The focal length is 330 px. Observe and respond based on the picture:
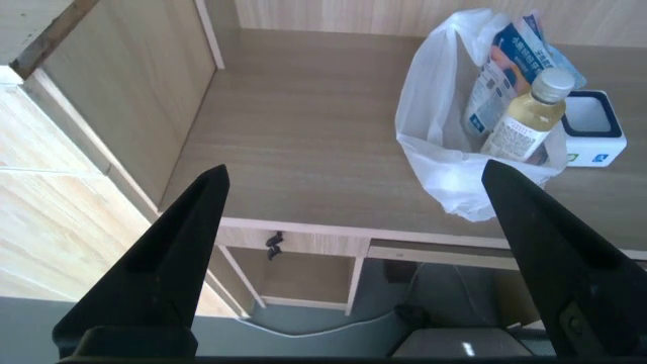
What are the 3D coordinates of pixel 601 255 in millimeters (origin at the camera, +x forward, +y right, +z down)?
(84, 69, 17)

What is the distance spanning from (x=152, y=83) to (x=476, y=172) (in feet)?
1.44

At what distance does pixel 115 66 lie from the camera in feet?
1.22

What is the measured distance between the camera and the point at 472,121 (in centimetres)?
55.8

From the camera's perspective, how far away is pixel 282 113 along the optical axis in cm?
58.8

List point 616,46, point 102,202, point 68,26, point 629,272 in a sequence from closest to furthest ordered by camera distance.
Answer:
point 629,272 < point 68,26 < point 102,202 < point 616,46

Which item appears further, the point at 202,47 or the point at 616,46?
the point at 616,46

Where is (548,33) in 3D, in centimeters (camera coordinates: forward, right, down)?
(68.4, 46.1, -31.4)

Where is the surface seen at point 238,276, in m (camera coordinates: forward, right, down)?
(0.872, -0.219, 0.230)

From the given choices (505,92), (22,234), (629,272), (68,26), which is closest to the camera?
(629,272)

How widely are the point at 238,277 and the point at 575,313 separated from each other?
2.834 ft

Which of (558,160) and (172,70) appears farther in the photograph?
(172,70)

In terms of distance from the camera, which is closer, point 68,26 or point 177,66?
point 68,26

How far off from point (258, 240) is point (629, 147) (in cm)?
63.3

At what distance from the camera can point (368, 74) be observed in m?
0.65

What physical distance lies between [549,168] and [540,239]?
401 millimetres

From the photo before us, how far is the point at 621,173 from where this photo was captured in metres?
0.53

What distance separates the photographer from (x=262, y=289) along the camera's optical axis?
1.00 meters

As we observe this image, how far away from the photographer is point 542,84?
38.3 centimetres

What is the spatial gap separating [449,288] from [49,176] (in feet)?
3.55

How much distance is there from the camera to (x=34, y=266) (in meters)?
0.74

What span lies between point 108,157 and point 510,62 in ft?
1.80

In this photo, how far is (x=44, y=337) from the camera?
1.07 metres
